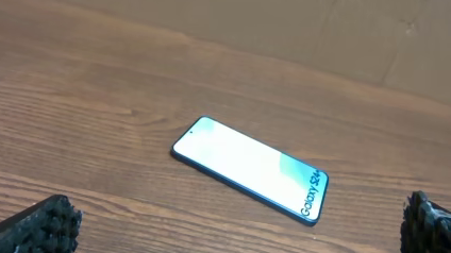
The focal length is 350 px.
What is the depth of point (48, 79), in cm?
40.0
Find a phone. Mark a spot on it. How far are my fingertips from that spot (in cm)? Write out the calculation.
Where the fingertips would meet: pixel (241, 214), depth: about 9.5 cm
Phone: pixel (287, 183), depth: about 34.5 cm
Forward = object depth - fingertip depth = 34.5 - 9.5 = 25.0 cm
Right of the fingertips: about 4.4 cm
Down from the fingertips: about 5.7 cm
Straight-line distance = sqrt(forward^2 + right^2 + down^2) = sqrt(25.0^2 + 4.4^2 + 5.7^2) = 26.0 cm
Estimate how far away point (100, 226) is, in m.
0.26
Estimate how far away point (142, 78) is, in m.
0.46
